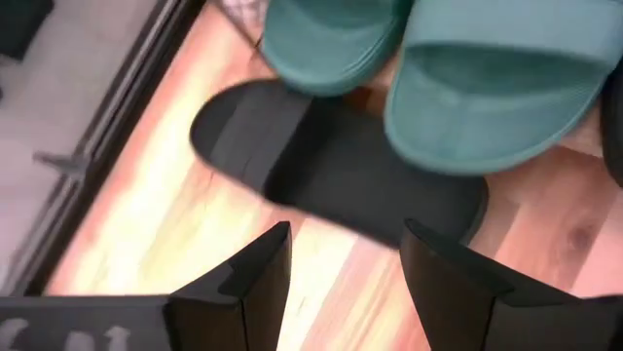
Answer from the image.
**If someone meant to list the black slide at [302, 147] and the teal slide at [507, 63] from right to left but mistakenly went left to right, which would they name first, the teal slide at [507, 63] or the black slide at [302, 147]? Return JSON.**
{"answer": "the black slide"}

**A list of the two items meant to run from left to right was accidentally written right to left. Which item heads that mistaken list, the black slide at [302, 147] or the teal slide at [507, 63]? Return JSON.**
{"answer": "the teal slide"}

